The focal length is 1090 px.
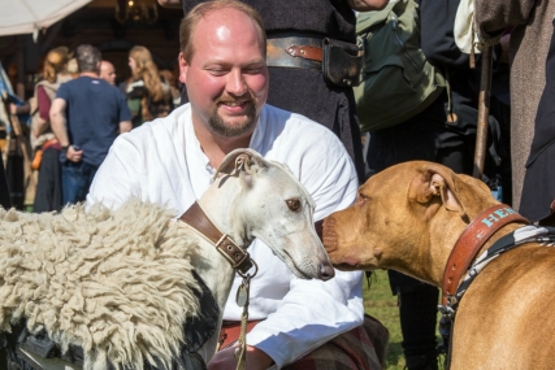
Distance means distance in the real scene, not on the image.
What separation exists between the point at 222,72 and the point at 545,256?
45.4 inches

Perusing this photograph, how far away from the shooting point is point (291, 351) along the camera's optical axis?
3358 mm

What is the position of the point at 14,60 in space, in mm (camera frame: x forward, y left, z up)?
(22469, 5476, 2603)

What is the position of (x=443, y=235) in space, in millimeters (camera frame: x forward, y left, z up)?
(3561, -535, -163)

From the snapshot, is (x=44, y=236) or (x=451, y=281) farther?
(x=451, y=281)

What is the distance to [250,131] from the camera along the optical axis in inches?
142

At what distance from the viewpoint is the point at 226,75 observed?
3.51 metres

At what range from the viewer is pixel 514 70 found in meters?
4.26

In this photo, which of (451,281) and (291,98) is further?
(291,98)

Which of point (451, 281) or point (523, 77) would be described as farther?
point (523, 77)

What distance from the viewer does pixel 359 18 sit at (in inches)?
232

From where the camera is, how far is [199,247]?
306cm

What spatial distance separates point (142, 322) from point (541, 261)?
4.07 feet

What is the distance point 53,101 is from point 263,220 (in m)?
9.00

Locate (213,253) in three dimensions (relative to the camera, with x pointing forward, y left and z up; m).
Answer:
(3.08, 0.18, -0.19)

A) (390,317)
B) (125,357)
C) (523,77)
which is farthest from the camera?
(390,317)

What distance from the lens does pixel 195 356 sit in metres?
2.97

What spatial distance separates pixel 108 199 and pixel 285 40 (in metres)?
1.11

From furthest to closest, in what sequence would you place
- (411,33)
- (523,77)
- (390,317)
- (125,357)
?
(390,317) > (411,33) > (523,77) > (125,357)

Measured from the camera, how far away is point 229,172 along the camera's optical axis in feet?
10.4

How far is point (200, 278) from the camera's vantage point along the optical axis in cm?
305

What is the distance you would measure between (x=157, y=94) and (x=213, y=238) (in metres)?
12.1

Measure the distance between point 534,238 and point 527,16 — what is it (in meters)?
1.12
